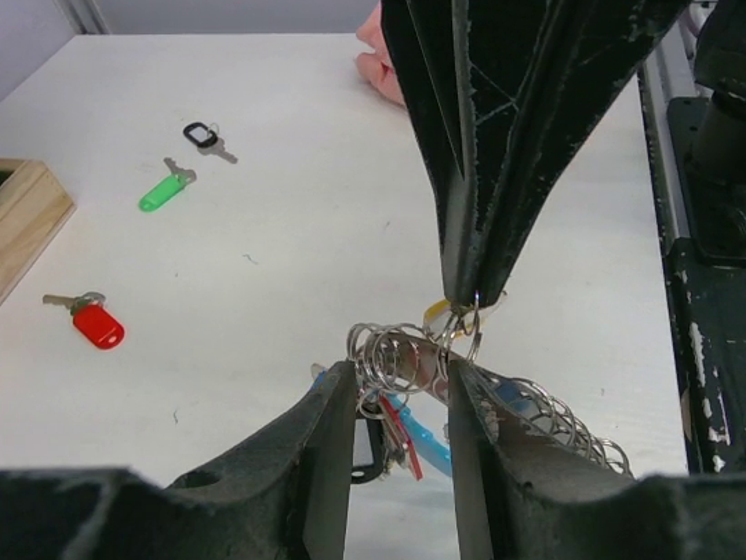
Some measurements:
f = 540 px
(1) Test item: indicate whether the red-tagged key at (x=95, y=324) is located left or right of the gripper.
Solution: It's left for the red-tagged key at (x=95, y=324).
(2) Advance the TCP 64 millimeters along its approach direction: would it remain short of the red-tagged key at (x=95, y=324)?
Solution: yep
